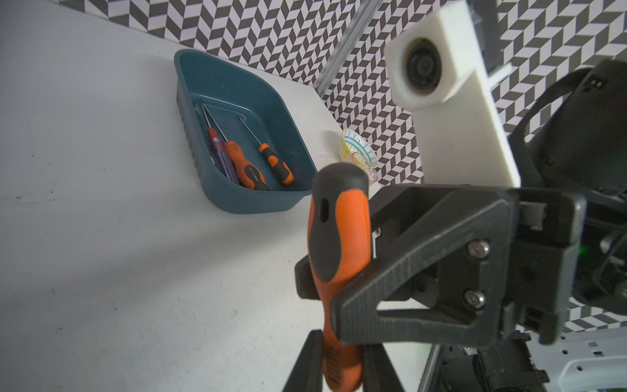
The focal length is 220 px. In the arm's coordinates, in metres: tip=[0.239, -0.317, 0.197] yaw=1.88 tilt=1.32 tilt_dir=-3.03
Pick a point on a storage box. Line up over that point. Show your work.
Storage box: at (258, 203)
Where the gripper would land: (327, 329)
Offset right in the image ≈ -0.009 m
Offset up in the image ≈ 0.178 m
Image right, in the arm's axes = (cos(yaw), sin(yaw)) = (cos(1.88), sin(1.88)) = (-0.304, 0.953)
Image up, in the arm's axes = (-sin(yaw), cos(yaw)) = (-0.953, -0.304)
Move = offset right · image right + offset up · image up = -0.009 · (-0.304, 0.953) + 0.178 · (-0.953, -0.304) = (-0.167, -0.063) m
Goal = tip + move = (0.239, -0.317) + (-0.167, -0.063) = (0.072, -0.380) m
Length of the move = √((-0.167)² + (-0.063)²) = 0.178 m
Already lined up (within 0.02 m)? 0.178 ≥ 0.02, so no
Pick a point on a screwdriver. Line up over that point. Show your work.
Screwdriver: at (339, 237)
Where the gripper would land: (327, 329)
Offset right in the image ≈ -0.015 m, after correcting for the viewing angle (in raw pixels, the point is right of the landing spot)
Offset up in the image ≈ 0.022 m
Image right, in the arm's axes = (cos(yaw), sin(yaw)) = (cos(1.88), sin(1.88)) = (-0.304, 0.953)
Image up, in the arm's axes = (-sin(yaw), cos(yaw)) = (-0.953, -0.304)
Move = offset right · image right + offset up · image up = -0.015 · (-0.304, 0.953) + 0.022 · (-0.953, -0.304) = (-0.016, -0.021) m
Goal = tip + move = (0.239, -0.317) + (-0.016, -0.021) = (0.223, -0.338) m
Length of the move = √((-0.016)² + (-0.021)²) = 0.026 m
Already lined up (within 0.02 m)? 0.026 ≥ 0.02, so no
